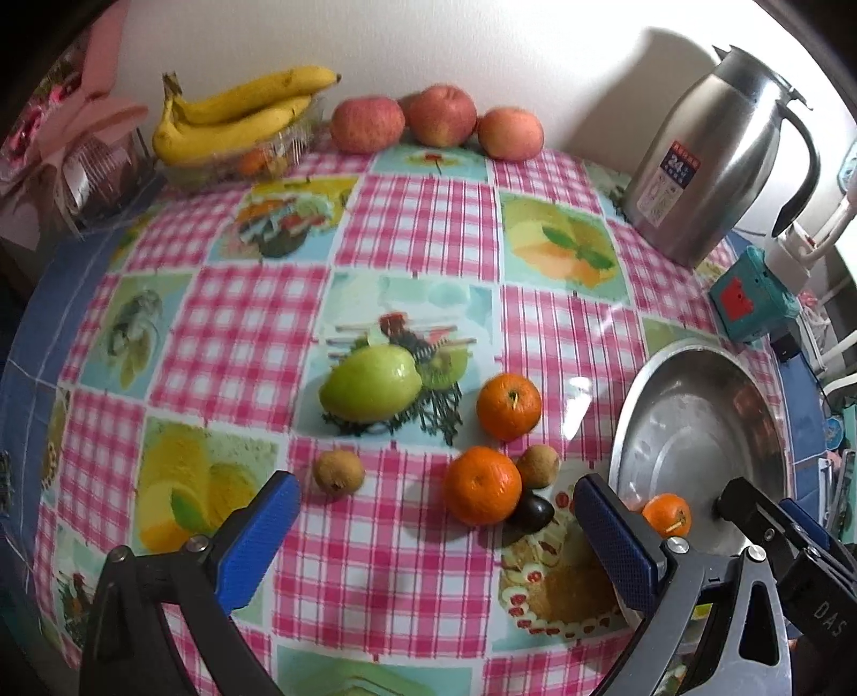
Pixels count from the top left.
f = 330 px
<question>If the dark plum rested centered on top of the green fruit at (370, 383), would it hide the green fruit at (370, 383) from a camera looking straight down?</question>
<answer>No</answer>
<question>Which appears later when sweeping across the photo from left to right, the dark plum or the green fruit at (370, 383)?</question>
<answer>The dark plum</answer>
<question>Consider two statements: the dark plum is to the right of the green fruit at (370, 383), and the dark plum is to the left of the green fruit at (370, 383). Which statement holds, the second claim or the first claim?</question>
<answer>The first claim</answer>
<question>Zoomed in at the bottom of this image and scrolling up, which of the green fruit at (370, 383) or the dark plum comes into view first?</question>
<answer>The dark plum</answer>
